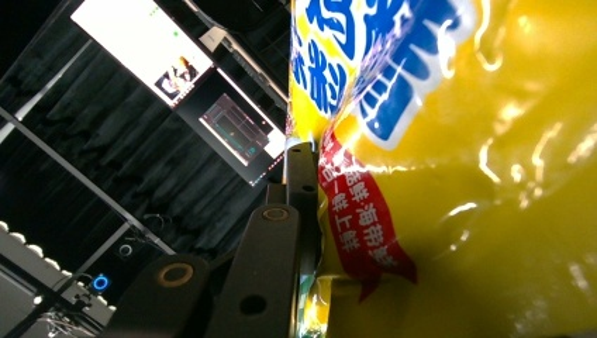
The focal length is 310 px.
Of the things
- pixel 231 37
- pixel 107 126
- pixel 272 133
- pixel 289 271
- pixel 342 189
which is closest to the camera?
pixel 289 271

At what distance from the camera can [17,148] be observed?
86.62 inches

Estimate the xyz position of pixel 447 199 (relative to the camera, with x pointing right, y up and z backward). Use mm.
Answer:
(32, -7, -65)

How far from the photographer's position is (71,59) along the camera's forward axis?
82.37 inches

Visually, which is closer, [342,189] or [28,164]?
[342,189]

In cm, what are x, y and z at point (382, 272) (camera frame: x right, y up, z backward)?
(2.2, -2.6, -7.7)

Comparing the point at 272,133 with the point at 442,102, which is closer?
the point at 442,102

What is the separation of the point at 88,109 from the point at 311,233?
259.3 centimetres

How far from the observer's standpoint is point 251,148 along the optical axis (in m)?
1.837

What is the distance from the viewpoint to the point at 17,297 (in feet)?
6.425

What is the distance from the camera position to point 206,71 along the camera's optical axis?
1701 millimetres

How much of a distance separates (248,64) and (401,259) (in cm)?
148.2

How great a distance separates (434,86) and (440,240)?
33 mm

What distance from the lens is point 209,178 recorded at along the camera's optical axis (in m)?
2.296

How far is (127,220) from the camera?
229.6cm

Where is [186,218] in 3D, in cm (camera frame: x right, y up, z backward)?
(-85.4, -39.0, -235.7)

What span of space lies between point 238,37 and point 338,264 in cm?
135.0

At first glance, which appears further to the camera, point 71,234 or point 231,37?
point 71,234

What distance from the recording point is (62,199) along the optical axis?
7.471ft

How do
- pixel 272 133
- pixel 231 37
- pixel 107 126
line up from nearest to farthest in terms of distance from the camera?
pixel 231 37 → pixel 272 133 → pixel 107 126

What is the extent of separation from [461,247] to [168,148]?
7.818 feet

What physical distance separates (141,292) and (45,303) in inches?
74.03

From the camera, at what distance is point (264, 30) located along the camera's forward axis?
198.4 centimetres
